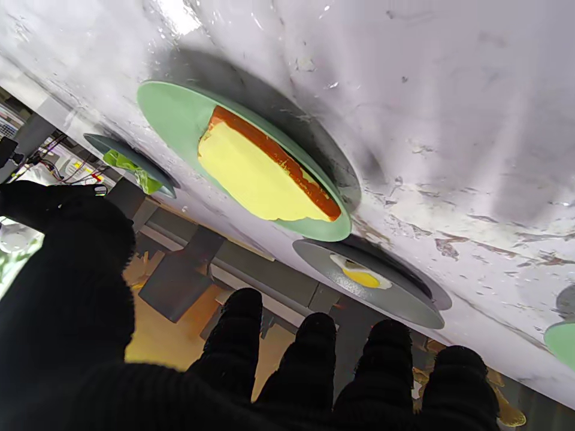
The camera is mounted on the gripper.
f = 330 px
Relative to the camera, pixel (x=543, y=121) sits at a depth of 0.10 m.
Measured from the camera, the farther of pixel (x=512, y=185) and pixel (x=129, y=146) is pixel (x=129, y=146).
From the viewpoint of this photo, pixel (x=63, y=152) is 2.11 m away.
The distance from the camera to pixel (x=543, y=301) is 0.20 m.
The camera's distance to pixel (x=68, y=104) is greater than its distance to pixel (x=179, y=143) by 0.22 m.
